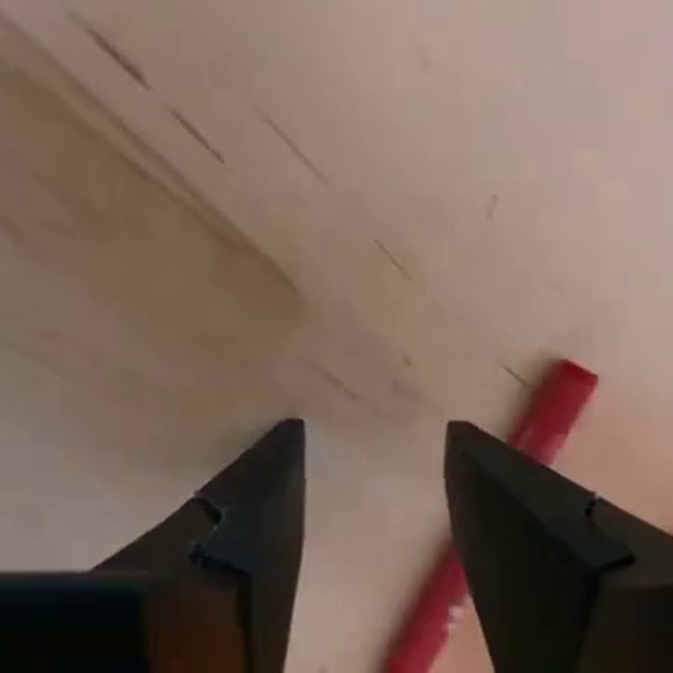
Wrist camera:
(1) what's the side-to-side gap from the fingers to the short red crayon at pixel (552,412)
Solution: Looks like 3.5cm to the right.
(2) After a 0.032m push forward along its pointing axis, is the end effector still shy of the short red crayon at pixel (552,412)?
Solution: Nope
